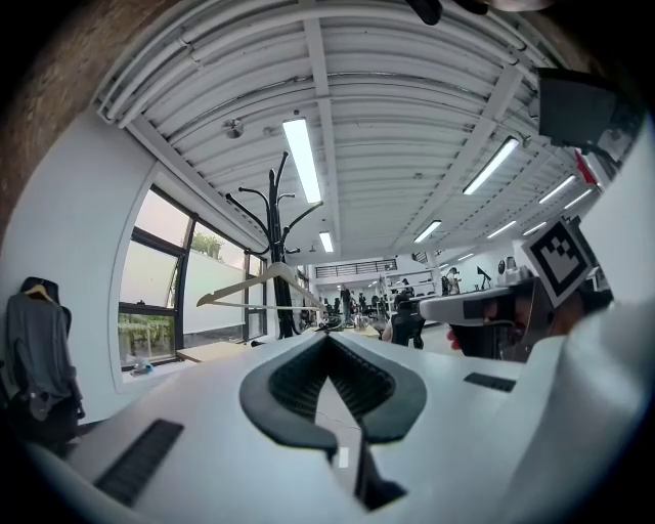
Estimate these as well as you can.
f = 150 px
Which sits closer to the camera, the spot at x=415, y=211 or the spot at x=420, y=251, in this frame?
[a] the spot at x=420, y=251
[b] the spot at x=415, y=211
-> [b] the spot at x=415, y=211
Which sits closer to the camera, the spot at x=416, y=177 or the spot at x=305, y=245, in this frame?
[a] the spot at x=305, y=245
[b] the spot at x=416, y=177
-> [b] the spot at x=416, y=177
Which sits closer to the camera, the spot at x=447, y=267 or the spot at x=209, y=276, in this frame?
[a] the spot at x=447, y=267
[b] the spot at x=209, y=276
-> [b] the spot at x=209, y=276
